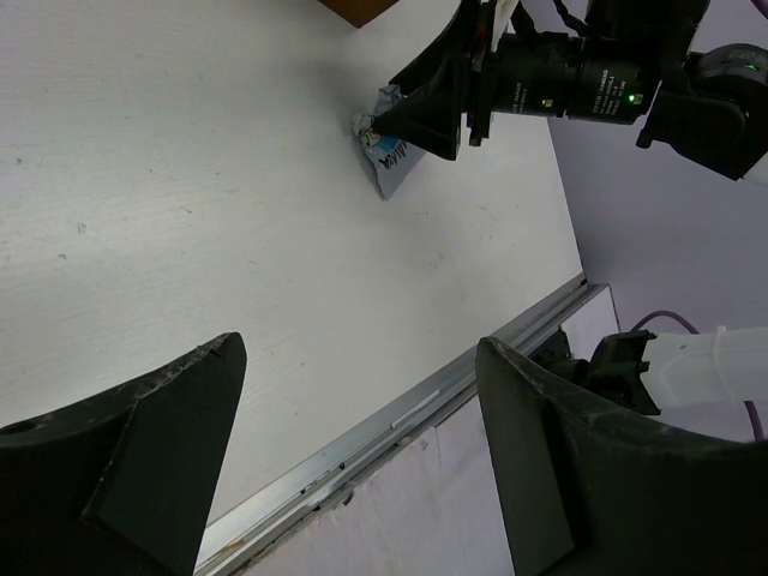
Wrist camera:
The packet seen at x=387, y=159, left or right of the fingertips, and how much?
right by 0.014 m
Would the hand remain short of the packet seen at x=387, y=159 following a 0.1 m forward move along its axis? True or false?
true
